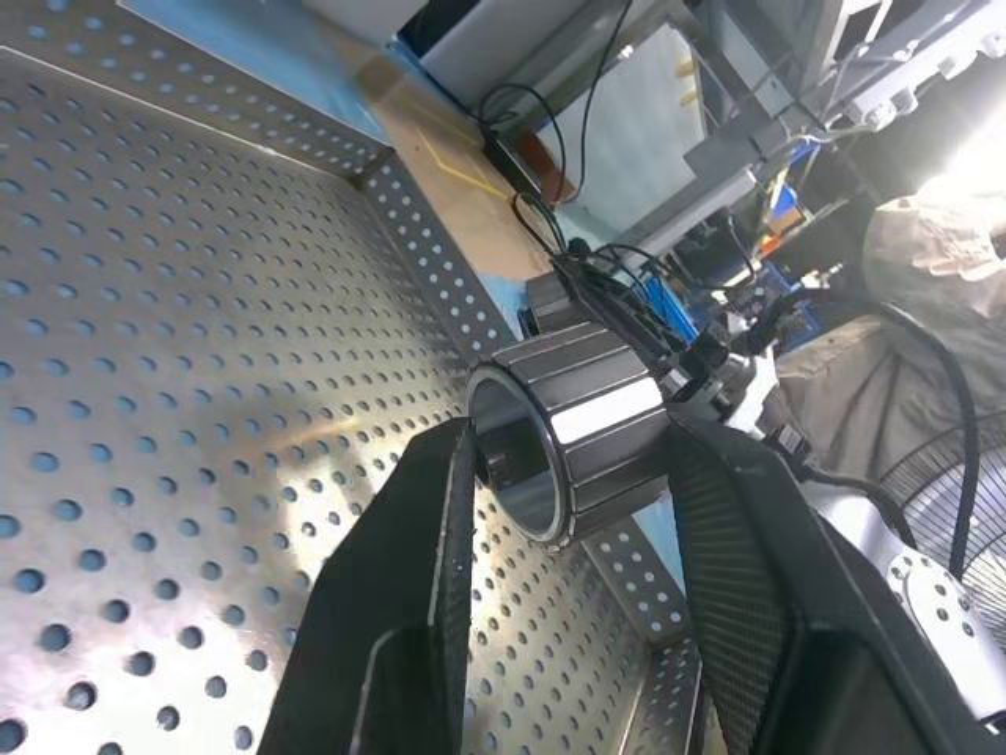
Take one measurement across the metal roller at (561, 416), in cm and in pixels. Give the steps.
Physical size ≈ 3.3 cm
Endpoints: (525, 342), (613, 519)
Size in the image = √((613 − 525)² + (519 − 342)²) = 198 px
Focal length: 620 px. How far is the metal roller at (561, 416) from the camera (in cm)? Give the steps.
Depth = focal length × physical size ÷ size in the image = 620 × 3.3 ÷ 198 = 10.3 cm
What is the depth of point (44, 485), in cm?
15.4
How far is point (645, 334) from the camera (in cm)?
26.3
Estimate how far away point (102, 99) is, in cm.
26.1
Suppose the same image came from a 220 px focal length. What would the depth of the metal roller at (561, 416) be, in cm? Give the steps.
Depth = focal length × physical size ÷ size in the image = 220 × 3.3 ÷ 198 = 3.7 cm
